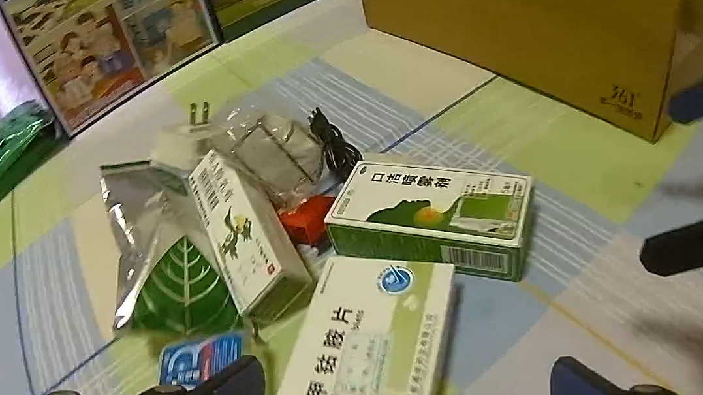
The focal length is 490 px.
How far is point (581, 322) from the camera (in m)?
0.247
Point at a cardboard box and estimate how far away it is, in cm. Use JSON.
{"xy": [606, 7], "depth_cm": 28.4}
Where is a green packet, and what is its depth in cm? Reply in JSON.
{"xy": [171, 284], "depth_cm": 25.2}
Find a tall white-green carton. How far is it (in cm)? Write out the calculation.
Pixel: (429, 213)
Endpoints: (330, 209), (527, 228)
Size in the image = √((527 - 330)² + (228 - 209)²) = 198 px
Actual size ≈ 11.5 cm
Depth = focal length × actual size / size in the image = 490 × 11.5 / 198 = 28.5 cm
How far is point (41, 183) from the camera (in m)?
0.409
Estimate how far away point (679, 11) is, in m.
0.247
